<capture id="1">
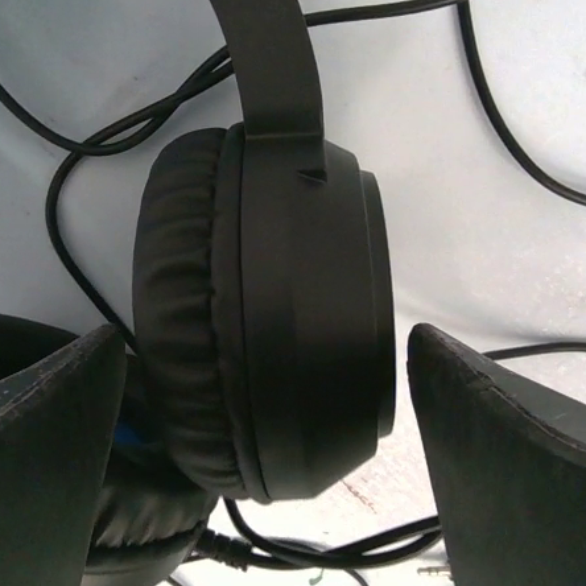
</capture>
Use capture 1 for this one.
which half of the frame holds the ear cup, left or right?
left
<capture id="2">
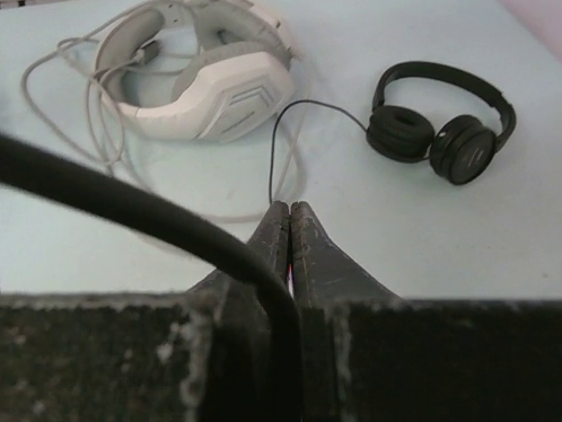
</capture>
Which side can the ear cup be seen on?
right
